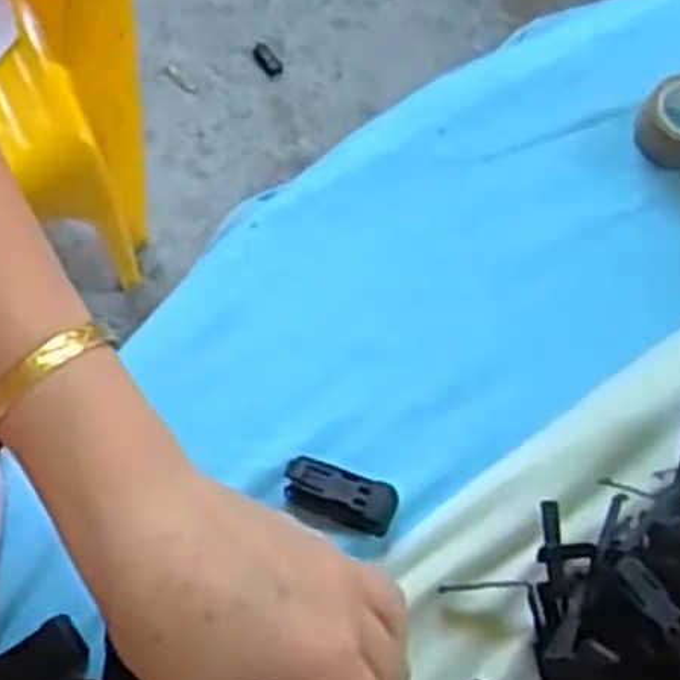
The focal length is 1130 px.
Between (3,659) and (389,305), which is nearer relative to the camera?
(3,659)

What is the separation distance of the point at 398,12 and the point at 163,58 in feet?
1.126

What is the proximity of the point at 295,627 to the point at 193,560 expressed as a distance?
3.6 centimetres

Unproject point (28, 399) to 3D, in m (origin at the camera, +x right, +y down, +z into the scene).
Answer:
(-0.093, 0.018, 0.332)

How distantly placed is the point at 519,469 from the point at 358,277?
4.41 inches

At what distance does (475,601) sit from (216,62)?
114.0 centimetres

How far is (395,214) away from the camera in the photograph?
1.761 ft

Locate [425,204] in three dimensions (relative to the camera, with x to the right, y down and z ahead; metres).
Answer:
(0.040, -0.065, 0.541)

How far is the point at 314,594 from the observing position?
13.47 inches

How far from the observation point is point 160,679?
33.6 cm

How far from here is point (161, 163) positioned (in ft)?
4.806

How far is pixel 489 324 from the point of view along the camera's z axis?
52.8cm

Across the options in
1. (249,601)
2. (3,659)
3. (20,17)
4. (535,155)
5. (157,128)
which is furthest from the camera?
(157,128)

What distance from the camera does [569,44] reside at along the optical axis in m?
0.576

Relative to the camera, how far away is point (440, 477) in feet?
1.636

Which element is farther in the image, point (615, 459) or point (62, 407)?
point (615, 459)

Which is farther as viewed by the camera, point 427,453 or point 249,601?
point 427,453

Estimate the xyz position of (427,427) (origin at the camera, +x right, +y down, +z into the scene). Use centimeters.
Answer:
(3.8, 3.8, 50.5)

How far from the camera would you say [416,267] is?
0.530 meters

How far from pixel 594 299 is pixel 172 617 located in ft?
0.947

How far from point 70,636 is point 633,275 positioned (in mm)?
302

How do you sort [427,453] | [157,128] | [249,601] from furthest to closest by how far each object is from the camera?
[157,128], [427,453], [249,601]

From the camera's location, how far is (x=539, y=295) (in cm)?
53.6
